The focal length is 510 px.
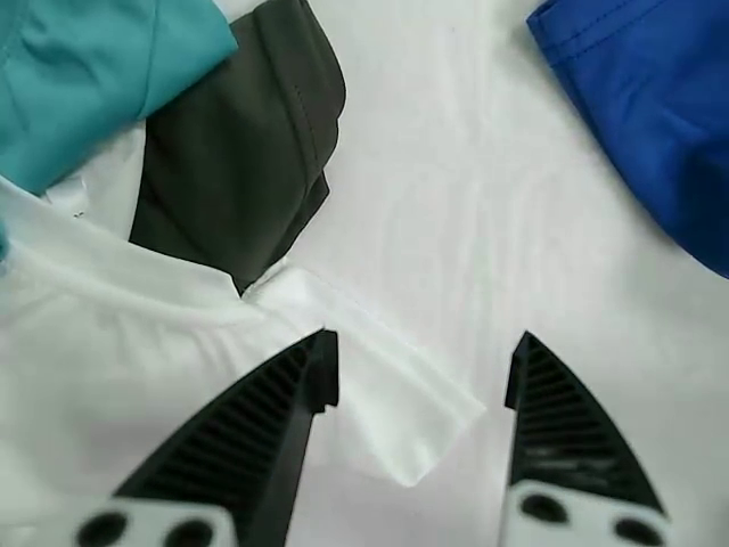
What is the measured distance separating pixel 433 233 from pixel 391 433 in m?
0.093

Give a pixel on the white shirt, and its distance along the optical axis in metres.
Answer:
(138,365), 0.213 metres

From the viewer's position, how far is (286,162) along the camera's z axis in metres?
0.189

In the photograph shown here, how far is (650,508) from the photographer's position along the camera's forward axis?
0.244 ft

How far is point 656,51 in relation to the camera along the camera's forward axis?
0.184 meters

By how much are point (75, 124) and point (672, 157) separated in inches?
8.21

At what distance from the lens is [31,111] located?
17.4 cm

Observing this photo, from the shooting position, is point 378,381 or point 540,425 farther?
point 378,381

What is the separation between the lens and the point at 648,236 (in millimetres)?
201

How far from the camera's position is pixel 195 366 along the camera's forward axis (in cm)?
21.1

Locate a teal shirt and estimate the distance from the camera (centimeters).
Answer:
[92,68], 16.7 centimeters

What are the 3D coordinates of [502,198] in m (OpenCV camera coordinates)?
(0.056, -0.030, 0.208)

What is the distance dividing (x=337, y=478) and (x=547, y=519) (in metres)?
0.184

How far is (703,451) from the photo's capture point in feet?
0.698

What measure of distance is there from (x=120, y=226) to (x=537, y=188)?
160 millimetres

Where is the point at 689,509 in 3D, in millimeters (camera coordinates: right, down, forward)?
(138, 101, 218)

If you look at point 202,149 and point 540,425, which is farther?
point 202,149

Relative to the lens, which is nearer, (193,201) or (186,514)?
(186,514)

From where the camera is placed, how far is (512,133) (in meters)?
0.203
